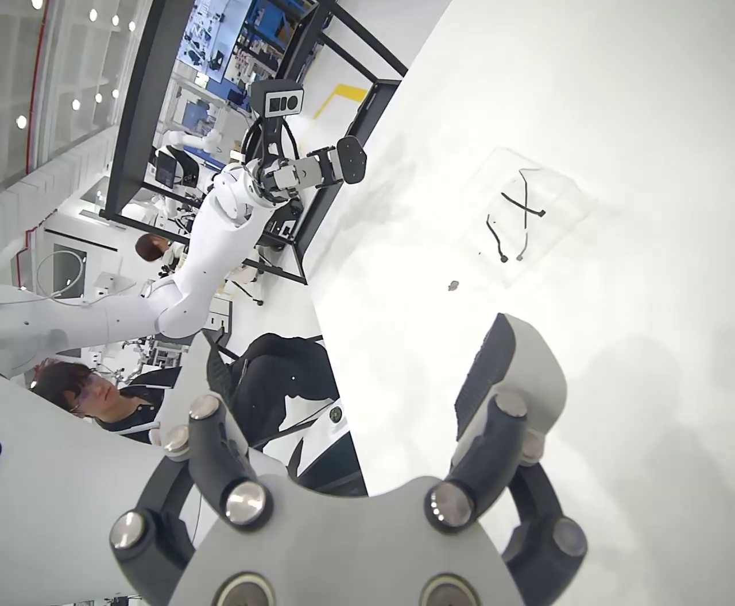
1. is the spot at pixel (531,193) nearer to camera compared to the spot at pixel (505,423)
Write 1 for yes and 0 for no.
0
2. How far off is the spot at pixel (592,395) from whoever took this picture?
Maybe 19.0 cm.
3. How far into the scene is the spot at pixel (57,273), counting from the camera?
About 369.5 cm from the camera.
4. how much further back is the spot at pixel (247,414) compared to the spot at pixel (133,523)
Roughly 93.9 cm.
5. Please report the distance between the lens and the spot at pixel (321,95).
I'd estimate 305.2 cm.
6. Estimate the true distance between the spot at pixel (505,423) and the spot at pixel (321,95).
About 385.4 cm, straight-line.
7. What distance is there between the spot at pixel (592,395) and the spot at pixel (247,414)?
It comes to 104.1 cm.
